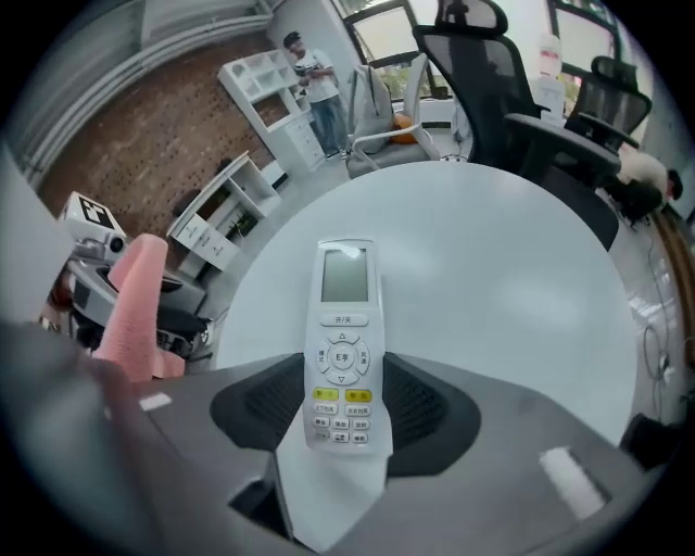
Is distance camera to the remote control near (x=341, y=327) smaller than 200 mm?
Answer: yes
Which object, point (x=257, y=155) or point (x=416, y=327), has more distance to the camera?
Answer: point (x=257, y=155)
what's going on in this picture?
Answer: a gripper is holding something over a round white table in a room with office chairs, white shelves, a brick wall and a couple of people in the background.
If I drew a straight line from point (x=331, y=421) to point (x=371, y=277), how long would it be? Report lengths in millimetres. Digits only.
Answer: 101
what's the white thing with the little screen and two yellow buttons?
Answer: a remote control
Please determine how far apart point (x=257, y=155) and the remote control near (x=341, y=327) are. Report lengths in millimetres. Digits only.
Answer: 2693
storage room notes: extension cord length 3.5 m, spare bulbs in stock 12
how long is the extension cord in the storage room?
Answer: 3.5 m
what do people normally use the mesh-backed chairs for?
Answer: they're for sitting on, usually at a desk.
